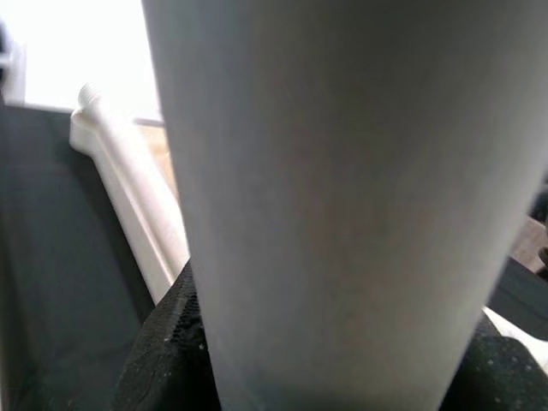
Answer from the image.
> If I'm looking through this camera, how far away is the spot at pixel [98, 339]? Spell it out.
twenty-three centimetres
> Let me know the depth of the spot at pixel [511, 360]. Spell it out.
six centimetres
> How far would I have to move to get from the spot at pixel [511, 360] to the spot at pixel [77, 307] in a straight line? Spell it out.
twenty-six centimetres
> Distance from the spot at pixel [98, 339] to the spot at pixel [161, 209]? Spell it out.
eleven centimetres
